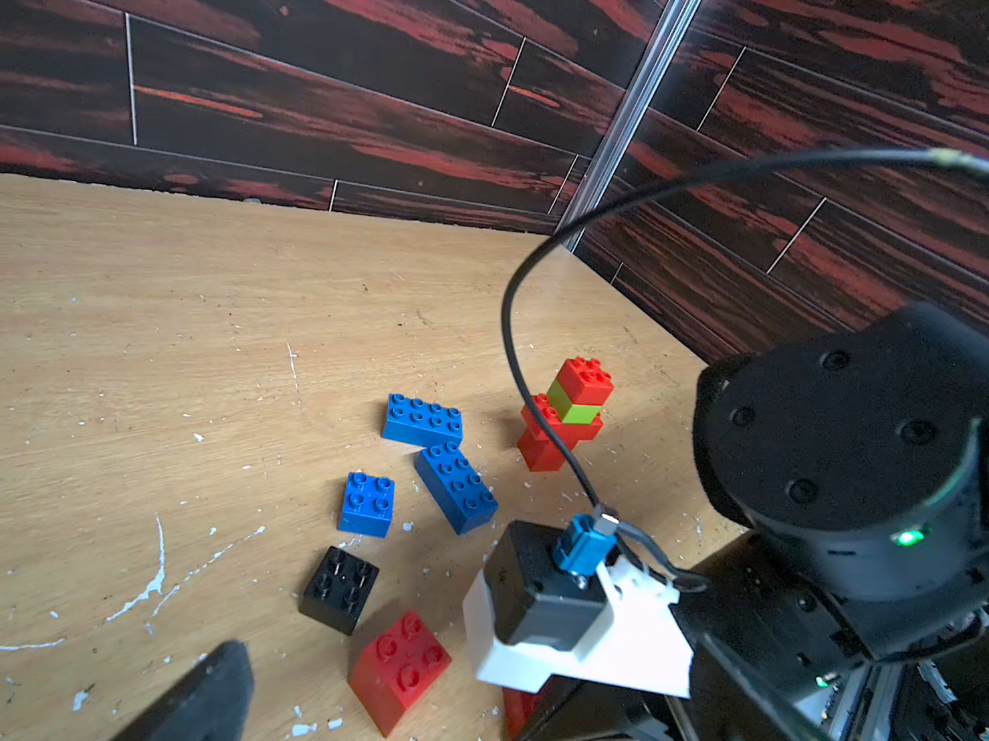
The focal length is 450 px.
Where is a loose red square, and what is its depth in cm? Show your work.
Position in the image: (400, 670)
Edges: (367, 646), (422, 694)
Apparent span = sqrt((422 - 367)**2 + (694 - 646)**2) = 73 px
Actual span ~ 3.2 cm
Depth = focal length * actual span / apparent span = 450 * 3.2 / 73 = 19.7 cm
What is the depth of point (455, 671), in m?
0.253
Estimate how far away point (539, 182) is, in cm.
82.0
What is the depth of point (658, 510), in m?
0.421
